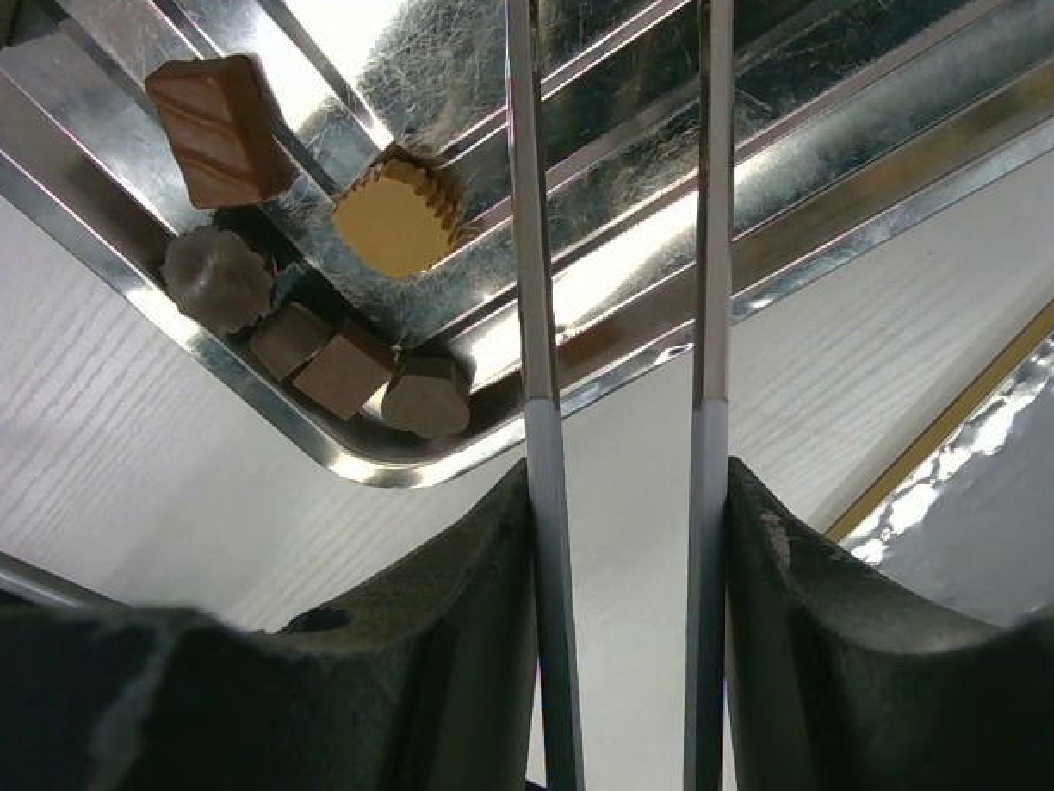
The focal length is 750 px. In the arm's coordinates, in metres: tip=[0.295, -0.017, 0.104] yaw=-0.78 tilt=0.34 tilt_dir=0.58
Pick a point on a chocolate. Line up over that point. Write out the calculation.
Chocolate: at (216, 111)
Going straight down, the gripper lands at: (609, 284)
Gap right in the picture ≈ -0.094 m
Gap up in the picture ≈ 0.057 m
Picture right, in the arm's axes = (cos(yaw), sin(yaw)) = (cos(-0.78), sin(-0.78)) = (0.711, -0.703)
Picture up, in the arm's axes = (-sin(yaw), cos(yaw)) = (0.703, 0.711)
Move = gap right × picture right + gap up × picture up = -0.094 × (0.711, -0.703) + 0.057 × (0.703, 0.711) = (-0.027, 0.107) m
Goal = tip + move = (0.295, -0.017) + (-0.027, 0.107) = (0.268, 0.090) m
Length of the move = √((-0.027)² + 0.107²) = 0.110 m
Lined up already (within 0.02 m)? 0.110 ≥ 0.02, so no
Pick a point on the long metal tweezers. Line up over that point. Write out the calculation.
Long metal tweezers: at (539, 454)
Going straight down, the gripper lands at: (609, 284)
Gap right in the picture ≈ -0.016 m
Gap up in the picture ≈ 0.018 m, ignoring height (the point only appears below the landing spot because of the viewpoint)
Picture right, in the arm's axes = (cos(yaw), sin(yaw)) = (cos(-0.78), sin(-0.78)) = (0.711, -0.703)
Picture up, in the arm's axes = (-sin(yaw), cos(yaw)) = (0.703, 0.711)
Move = gap right × picture right + gap up × picture up = -0.016 × (0.711, -0.703) + 0.018 × (0.703, 0.711) = (0.001, 0.024) m
Goal = tip + move = (0.295, -0.017) + (0.001, 0.024) = (0.296, 0.007) m
Length of the move = √(0.001² + 0.024²) = 0.024 m
Lined up already (within 0.02 m)? 0.024 ≥ 0.02, so no
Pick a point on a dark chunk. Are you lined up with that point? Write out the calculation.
Dark chunk: at (427, 395)
Going straight down, the gripper lands at: (609, 284)
Gap right in the picture ≈ -0.057 m
Gap up in the picture ≈ -0.029 m
Picture right, in the arm's axes = (cos(yaw), sin(yaw)) = (cos(-0.78), sin(-0.78)) = (0.711, -0.703)
Picture up, in the arm's axes = (-sin(yaw), cos(yaw)) = (0.703, 0.711)
Move = gap right × picture right + gap up × picture up = -0.057 × (0.711, -0.703) + (-0.029) × (0.703, 0.711) = (-0.061, 0.019) m
Goal = tip + move = (0.295, -0.017) + (-0.061, 0.019) = (0.234, 0.002) m
Length of the move = √((-0.061)² + 0.019²) = 0.064 m
Lined up (within 0.02 m)? 0.064 ≥ 0.02, so no
